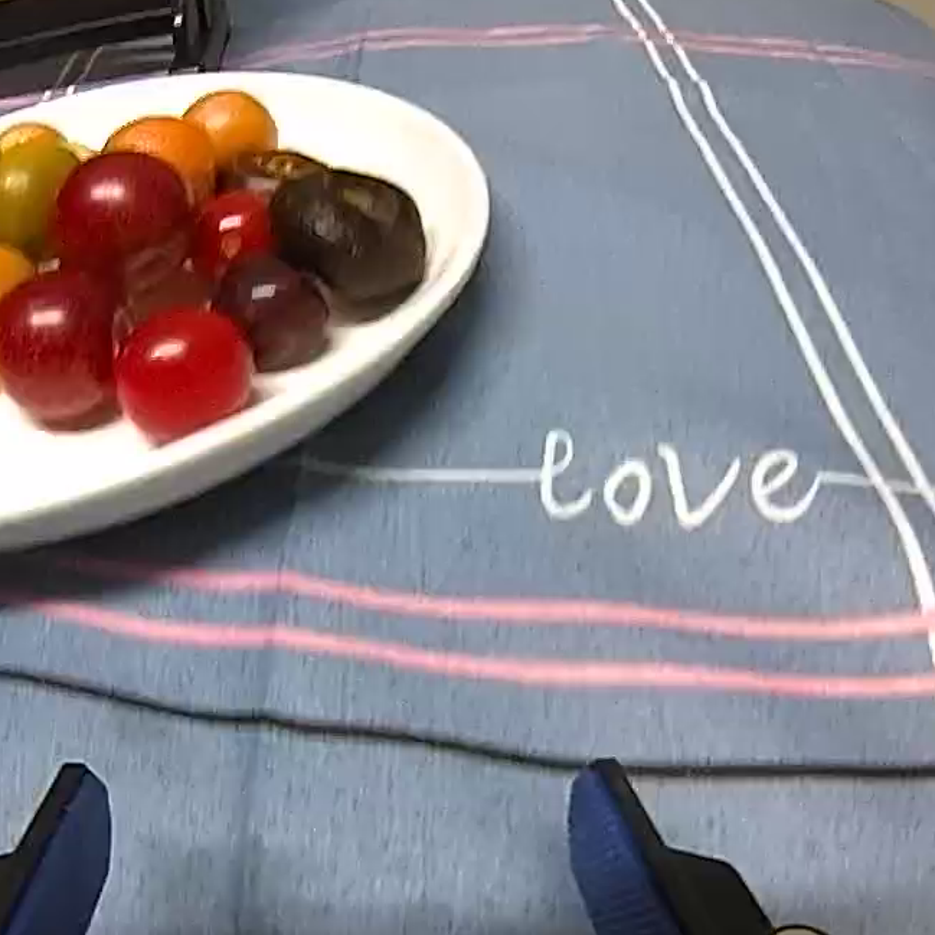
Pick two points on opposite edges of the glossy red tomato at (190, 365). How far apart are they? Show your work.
True size ≈ 3.2 cm
Edges: (118, 397), (245, 342)
Size in the image = √((245 - 118)² + (397 - 342)²) = 138 px
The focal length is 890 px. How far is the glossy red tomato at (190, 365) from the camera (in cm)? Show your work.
Distance = focal length · true size / size in the image = 890 · 3.2 / 138 = 20.6 cm
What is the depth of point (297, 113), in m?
0.303
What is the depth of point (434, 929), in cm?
14.2
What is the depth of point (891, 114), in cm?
29.6
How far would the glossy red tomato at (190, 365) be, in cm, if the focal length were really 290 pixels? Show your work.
Distance = focal length · true size / size in the image = 290 · 3.2 / 138 = 6.7 cm
